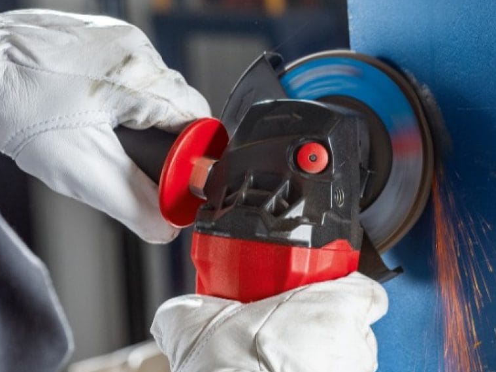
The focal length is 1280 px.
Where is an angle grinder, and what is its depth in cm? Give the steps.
Location: (297, 174)
Endpoints: (168, 221), (440, 119)
Size in the image = √((440 − 168)² + (221 − 119)²) = 290 px
Physical size ≈ 16.2 cm
Depth = focal length × physical size / size in the image = 1280 × 16.2 / 290 = 71.5 cm
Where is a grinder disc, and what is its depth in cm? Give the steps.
Location: (388, 141)
Endpoints: (338, 51), (415, 219)
Size in the image = √((415 − 338)² + (219 − 51)²) = 185 px
Physical size ≈ 11.2 cm
Depth = focal length × physical size / size in the image = 1280 × 11.2 / 185 = 77.5 cm
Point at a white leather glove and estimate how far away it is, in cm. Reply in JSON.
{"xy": [57, 96], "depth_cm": 70.9}
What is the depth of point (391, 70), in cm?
78.2
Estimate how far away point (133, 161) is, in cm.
74.1
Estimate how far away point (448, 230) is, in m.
0.769
